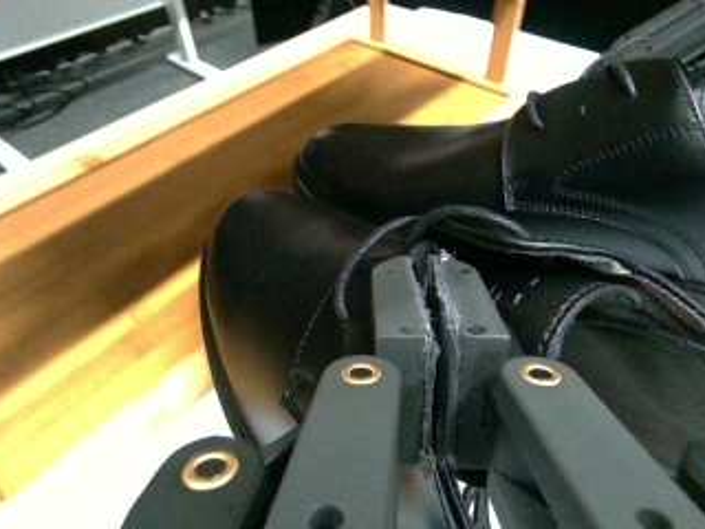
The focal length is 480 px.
depth to the spot at x=353, y=245: 16.9 cm.
shallower of the spot at x=139, y=228 and the spot at x=144, y=38: The spot at x=139, y=228.
the spot at x=320, y=283 distance to camera: 16.0 cm.
the spot at x=71, y=289 camera distance: 29.0 cm.
the spot at x=71, y=289 ↔ the spot at x=320, y=283 distance: 20.3 cm.
the spot at x=144, y=38 to the spot at x=353, y=245 straight line: 253.1 cm.
nearer to lens (the spot at x=177, y=281 / the spot at x=139, y=82): The spot at x=177, y=281.
